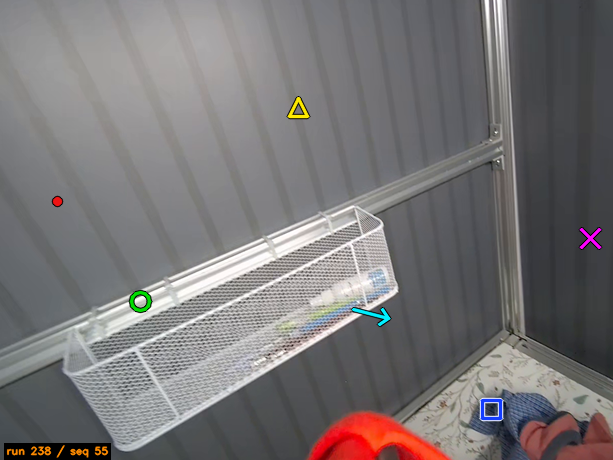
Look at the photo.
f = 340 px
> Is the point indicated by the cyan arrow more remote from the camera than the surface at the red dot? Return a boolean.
True
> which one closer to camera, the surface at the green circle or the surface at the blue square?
surface at the green circle
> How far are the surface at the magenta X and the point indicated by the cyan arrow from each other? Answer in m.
0.422
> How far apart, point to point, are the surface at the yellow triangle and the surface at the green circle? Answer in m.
0.324
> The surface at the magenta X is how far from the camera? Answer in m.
0.571
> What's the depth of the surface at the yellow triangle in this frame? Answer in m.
0.520
